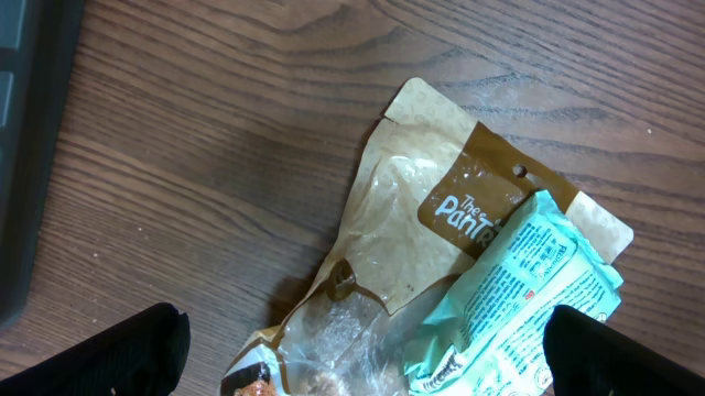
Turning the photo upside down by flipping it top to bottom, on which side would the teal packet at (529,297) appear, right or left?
right
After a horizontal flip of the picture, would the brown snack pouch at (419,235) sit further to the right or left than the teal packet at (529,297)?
right
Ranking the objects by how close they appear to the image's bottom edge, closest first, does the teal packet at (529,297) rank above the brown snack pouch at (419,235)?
yes
